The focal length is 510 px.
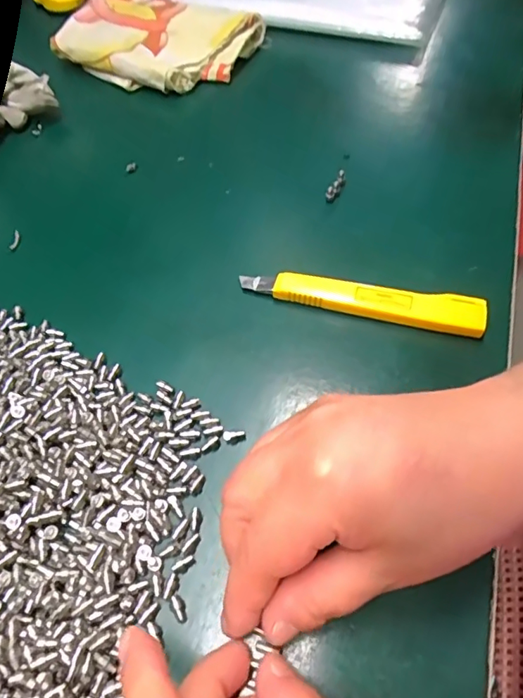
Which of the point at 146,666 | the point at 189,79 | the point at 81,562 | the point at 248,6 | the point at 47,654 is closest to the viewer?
the point at 146,666

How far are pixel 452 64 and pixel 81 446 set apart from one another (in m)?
0.41

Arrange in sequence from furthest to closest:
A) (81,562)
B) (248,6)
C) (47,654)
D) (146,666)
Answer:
(248,6)
(81,562)
(47,654)
(146,666)

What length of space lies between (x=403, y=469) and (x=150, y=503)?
0.392 feet

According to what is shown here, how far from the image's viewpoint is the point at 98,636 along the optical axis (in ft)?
0.65

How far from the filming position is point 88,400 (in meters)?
0.26

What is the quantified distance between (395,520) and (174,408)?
0.13 m

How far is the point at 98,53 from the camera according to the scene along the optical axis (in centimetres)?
41.9

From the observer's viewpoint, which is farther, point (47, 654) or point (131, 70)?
point (131, 70)

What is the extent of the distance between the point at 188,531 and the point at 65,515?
2.26 inches

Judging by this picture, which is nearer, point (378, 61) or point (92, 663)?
point (92, 663)

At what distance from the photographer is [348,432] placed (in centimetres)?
17.3

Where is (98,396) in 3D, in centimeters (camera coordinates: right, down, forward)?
(-8.5, 2.4, 26.2)

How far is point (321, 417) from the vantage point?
183 millimetres

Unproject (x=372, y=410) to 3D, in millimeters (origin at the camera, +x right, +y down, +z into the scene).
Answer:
(40, 22, 184)

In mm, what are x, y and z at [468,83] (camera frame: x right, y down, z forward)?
(171, -220, 417)

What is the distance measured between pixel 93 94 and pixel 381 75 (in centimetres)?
25.1

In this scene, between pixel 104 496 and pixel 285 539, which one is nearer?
pixel 285 539

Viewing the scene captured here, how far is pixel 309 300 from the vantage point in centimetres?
28.5

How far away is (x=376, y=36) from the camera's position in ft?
1.45

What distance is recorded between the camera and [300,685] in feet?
0.59

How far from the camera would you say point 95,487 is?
236 mm

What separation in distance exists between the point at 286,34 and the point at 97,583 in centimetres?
46.7
